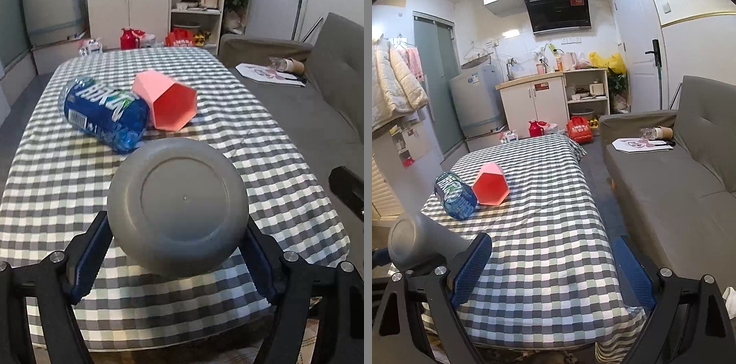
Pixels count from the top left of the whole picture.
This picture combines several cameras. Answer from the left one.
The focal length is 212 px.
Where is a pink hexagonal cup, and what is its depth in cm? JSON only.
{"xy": [167, 101], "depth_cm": 24.7}
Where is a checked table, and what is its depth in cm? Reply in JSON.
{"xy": [60, 186], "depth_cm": 21.2}
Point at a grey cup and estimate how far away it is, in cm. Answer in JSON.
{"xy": [178, 206], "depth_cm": 8.6}
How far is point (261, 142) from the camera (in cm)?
27.0
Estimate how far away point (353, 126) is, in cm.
67.7
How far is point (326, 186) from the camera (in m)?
0.475
